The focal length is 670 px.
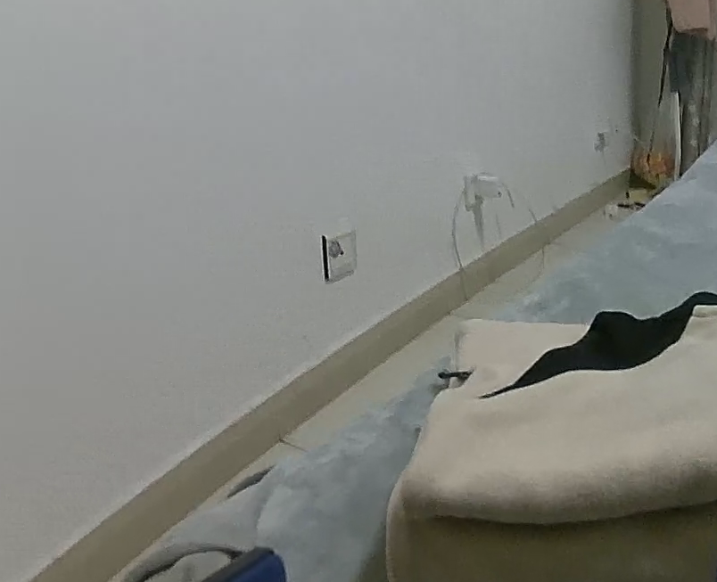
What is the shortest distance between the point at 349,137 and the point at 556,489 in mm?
1132

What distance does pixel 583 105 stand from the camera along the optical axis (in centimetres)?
205.8

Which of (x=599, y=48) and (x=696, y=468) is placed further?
(x=599, y=48)

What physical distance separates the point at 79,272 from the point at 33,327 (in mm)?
105

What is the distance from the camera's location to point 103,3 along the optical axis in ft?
2.746

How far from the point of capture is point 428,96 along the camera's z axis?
1.444 meters

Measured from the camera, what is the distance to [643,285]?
0.655 meters

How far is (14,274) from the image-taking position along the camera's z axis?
828 mm

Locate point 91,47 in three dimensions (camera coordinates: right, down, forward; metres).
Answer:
(-0.391, -0.351, 0.844)

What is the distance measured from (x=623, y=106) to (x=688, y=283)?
6.370 feet

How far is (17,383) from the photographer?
33.56 inches

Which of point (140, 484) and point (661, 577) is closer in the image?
point (661, 577)

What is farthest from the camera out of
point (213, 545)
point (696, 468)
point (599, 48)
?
point (599, 48)

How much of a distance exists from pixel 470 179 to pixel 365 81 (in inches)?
18.20

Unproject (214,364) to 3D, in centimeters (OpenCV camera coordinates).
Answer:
(-25.3, 12.0, 113.2)

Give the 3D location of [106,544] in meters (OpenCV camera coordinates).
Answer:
(-0.439, 0.394, 0.990)

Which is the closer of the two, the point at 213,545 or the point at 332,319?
the point at 213,545

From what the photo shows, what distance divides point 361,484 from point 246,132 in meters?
0.854

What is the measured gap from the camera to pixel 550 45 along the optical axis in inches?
71.88

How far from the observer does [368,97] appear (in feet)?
4.284

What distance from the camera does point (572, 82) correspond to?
1.972 m

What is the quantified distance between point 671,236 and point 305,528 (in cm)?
66.4

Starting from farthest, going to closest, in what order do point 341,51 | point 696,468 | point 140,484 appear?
point 341,51 > point 140,484 > point 696,468
